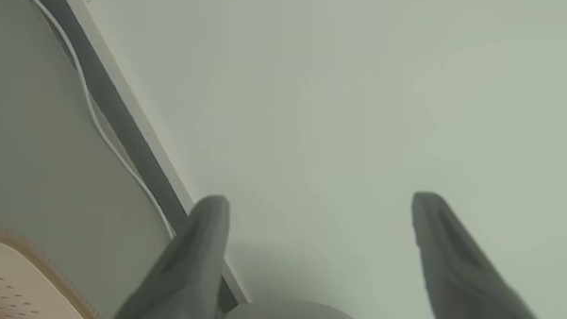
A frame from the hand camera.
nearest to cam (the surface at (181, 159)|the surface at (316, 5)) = the surface at (316, 5)
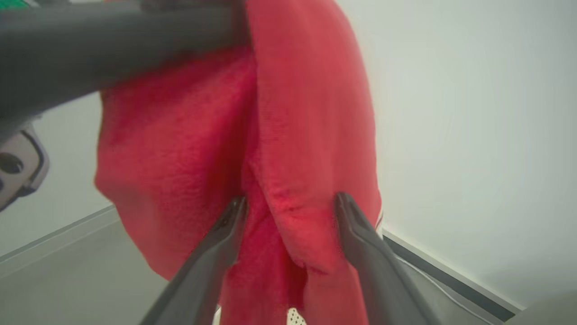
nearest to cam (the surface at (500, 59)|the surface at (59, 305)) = the surface at (500, 59)
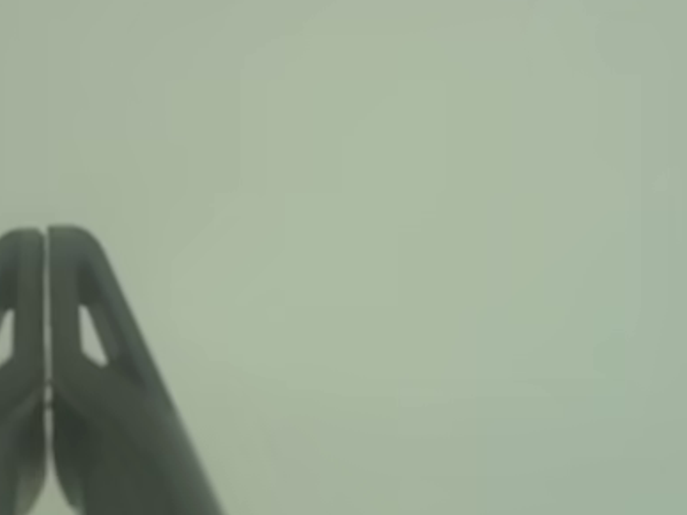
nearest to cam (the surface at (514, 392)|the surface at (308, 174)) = the surface at (308, 174)
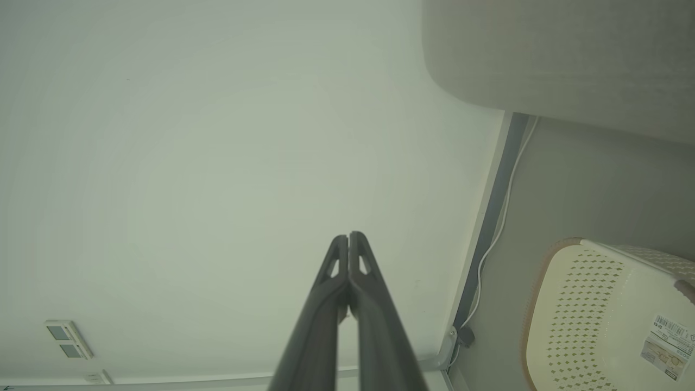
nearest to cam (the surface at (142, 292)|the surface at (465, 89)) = the surface at (465, 89)
